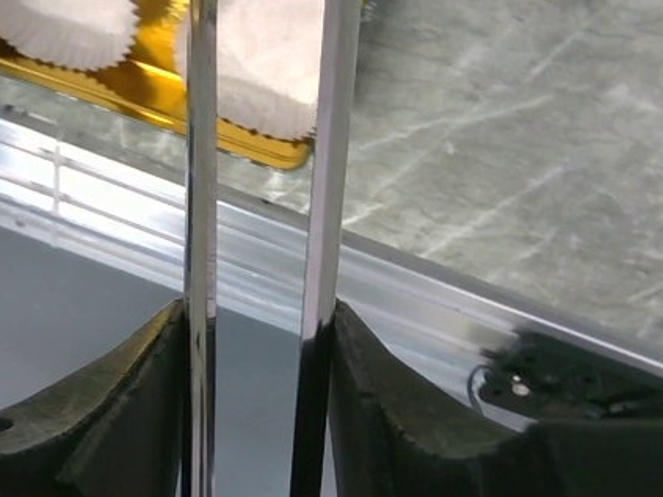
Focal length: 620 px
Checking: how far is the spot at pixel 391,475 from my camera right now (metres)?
Maybe 0.060 metres.
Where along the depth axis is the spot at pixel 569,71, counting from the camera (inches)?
11.0 inches or so.
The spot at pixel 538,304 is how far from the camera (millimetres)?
Close to 378 millimetres.
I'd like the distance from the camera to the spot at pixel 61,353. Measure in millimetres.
I'd estimate 491 millimetres.
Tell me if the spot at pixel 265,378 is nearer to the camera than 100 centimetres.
Yes
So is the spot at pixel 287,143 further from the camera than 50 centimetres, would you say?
No
